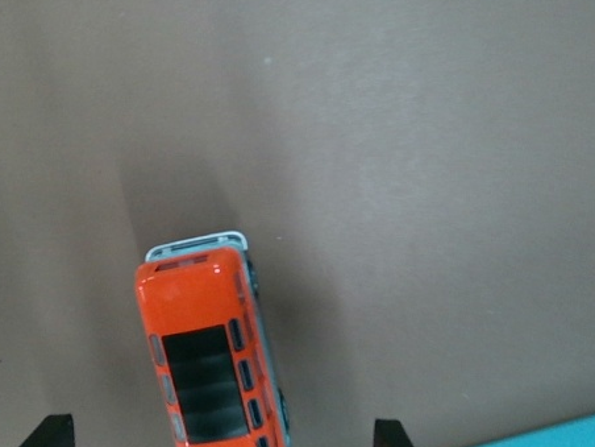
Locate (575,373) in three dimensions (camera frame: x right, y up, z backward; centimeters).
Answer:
(14.5, -7.9, -27.1)

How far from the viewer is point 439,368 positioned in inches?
10.61

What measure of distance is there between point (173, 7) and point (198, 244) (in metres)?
0.12

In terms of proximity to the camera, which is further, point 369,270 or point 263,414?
point 369,270

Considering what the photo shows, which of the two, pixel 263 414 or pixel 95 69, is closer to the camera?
pixel 263 414

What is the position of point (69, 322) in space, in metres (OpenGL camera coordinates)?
(-0.123, -0.053, -0.263)

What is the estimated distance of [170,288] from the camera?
20.9cm

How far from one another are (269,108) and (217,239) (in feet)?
0.23

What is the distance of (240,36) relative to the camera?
0.815 feet

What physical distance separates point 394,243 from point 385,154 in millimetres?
44

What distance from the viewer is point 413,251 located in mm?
262

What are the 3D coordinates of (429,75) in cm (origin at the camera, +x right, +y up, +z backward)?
(6.3, 7.1, -25.2)

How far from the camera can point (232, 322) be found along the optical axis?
0.21 m

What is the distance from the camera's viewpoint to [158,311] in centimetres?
21.0

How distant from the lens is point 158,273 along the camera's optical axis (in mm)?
214

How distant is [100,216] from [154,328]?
0.256 ft

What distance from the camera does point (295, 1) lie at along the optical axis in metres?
0.25

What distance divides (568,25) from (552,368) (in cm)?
17.0

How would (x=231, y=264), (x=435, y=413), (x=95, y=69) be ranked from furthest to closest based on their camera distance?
(x=435, y=413), (x=95, y=69), (x=231, y=264)

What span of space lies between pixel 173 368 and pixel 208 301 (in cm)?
3.4

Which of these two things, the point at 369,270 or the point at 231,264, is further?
the point at 369,270

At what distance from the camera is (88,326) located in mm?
264

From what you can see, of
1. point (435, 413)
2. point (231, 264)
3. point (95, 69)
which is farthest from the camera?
point (435, 413)
